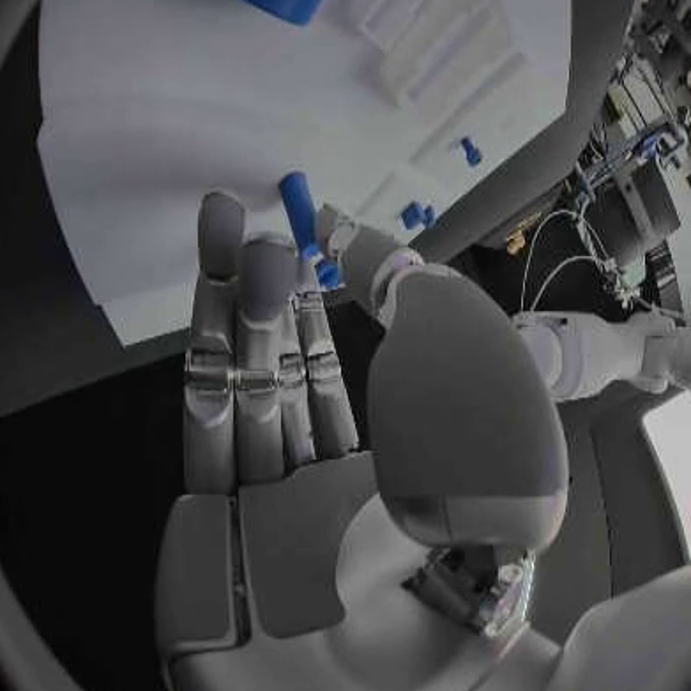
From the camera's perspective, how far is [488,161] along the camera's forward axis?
8.03 inches

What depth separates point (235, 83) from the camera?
0.066m

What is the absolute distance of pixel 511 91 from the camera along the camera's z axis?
0.110 m

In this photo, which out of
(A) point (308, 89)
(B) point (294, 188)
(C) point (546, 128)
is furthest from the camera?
(C) point (546, 128)

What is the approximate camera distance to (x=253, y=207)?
0.136 metres

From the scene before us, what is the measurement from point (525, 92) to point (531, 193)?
0.417m

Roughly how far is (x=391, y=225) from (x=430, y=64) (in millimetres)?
172

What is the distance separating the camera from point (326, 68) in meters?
0.075

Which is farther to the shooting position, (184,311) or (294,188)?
(184,311)

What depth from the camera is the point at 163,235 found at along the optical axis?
0.112 meters

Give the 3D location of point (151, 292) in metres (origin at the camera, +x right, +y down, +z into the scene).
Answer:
(-0.150, -0.029, 0.146)

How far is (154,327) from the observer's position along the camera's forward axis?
0.189m

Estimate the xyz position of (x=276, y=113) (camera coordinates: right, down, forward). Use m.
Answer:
(-0.034, -0.086, 0.087)

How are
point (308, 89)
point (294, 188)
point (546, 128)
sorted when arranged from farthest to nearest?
point (546, 128) > point (294, 188) > point (308, 89)

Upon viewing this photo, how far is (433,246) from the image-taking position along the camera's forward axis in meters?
0.448

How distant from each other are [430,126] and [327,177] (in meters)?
0.080

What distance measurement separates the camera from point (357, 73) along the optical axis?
82 millimetres

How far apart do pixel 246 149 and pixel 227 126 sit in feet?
0.055

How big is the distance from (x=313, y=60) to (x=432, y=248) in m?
0.438

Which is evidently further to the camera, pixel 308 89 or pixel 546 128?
pixel 546 128

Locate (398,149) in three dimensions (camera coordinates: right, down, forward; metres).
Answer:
(0.038, -0.114, 0.145)

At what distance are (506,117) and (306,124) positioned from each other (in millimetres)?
181

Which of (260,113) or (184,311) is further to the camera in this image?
(184,311)
